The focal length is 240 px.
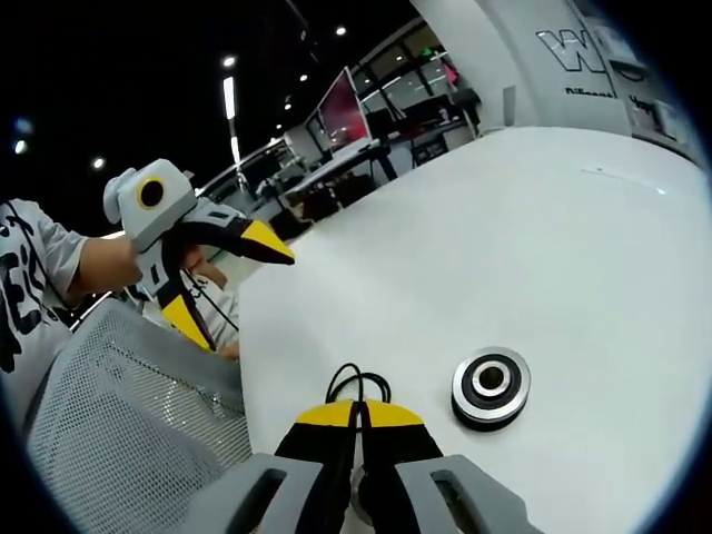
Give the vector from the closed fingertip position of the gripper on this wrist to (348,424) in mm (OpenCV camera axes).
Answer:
(-8, -9, -48)

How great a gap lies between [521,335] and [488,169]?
0.386 meters

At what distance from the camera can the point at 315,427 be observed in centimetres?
7.3

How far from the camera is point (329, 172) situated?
1.705 ft

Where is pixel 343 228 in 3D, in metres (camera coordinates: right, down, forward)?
(-0.030, -0.103, 0.434)

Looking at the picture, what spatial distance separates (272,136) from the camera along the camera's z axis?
144.81 inches

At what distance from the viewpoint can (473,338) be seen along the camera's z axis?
0.458 ft

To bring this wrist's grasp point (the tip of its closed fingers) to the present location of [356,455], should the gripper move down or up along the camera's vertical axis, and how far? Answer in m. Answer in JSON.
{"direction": "down", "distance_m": 0.038}

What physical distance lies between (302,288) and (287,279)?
63 mm

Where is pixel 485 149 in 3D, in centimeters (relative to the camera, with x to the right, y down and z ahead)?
(35.0, -37.0, 50.5)

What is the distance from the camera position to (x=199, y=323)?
4.92 inches

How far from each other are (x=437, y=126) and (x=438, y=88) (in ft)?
4.064

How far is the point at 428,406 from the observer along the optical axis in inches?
4.68

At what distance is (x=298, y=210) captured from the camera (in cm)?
325.1

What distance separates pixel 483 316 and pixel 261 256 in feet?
0.541

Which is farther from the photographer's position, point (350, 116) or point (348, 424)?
point (350, 116)

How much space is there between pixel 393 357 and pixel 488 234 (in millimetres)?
164

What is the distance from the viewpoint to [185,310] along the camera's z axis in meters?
0.123

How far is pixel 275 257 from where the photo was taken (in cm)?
16.0

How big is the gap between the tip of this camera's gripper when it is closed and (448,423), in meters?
0.051

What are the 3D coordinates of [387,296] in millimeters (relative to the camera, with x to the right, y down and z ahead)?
(26, 12, 216)

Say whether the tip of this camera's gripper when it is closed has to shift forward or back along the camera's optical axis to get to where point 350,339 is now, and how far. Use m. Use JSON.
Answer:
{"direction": "forward", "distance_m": 0.067}

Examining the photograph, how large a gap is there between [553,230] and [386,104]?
3871mm

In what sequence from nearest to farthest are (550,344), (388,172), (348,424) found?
(348,424), (550,344), (388,172)

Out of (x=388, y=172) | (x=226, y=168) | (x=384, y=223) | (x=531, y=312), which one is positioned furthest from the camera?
(x=226, y=168)

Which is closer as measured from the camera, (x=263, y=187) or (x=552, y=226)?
(x=552, y=226)

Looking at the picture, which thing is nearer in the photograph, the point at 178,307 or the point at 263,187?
the point at 178,307
